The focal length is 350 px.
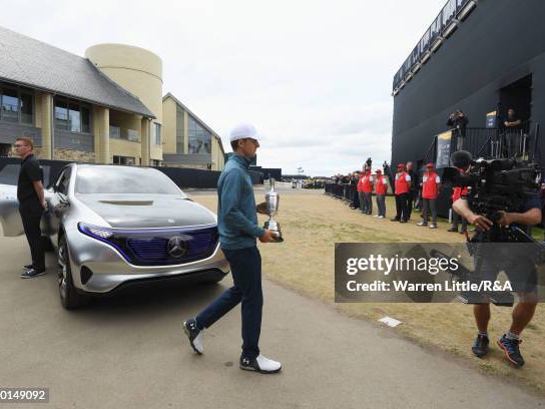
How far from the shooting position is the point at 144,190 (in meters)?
5.01

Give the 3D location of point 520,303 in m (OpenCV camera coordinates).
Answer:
(2.01, 0.80, 2.83)

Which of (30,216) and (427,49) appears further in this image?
(427,49)

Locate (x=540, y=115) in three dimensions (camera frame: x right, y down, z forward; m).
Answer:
(8.12, -2.68, 10.57)

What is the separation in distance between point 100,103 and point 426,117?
22743 millimetres

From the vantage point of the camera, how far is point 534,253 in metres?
2.76

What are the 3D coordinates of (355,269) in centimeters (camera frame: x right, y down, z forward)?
(107, 83, 455)

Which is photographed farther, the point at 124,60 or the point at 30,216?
the point at 124,60

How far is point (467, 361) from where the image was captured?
2.93 m

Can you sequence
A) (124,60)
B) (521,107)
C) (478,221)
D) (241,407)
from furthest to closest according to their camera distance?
(124,60), (521,107), (478,221), (241,407)

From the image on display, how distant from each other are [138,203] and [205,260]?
1.15 m

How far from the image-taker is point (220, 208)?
2645mm

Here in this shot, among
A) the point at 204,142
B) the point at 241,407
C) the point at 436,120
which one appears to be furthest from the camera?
the point at 204,142

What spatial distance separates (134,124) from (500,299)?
3333cm

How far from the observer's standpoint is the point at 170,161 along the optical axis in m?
43.5

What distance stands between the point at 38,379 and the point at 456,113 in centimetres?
1240

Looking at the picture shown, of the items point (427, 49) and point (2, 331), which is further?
point (427, 49)

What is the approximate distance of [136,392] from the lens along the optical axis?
2459mm

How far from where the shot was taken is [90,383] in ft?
8.37

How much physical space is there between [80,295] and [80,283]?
0.28 m

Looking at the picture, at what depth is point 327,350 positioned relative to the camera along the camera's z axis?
10.2 feet

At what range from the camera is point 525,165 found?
9.42ft

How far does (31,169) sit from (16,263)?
191 centimetres
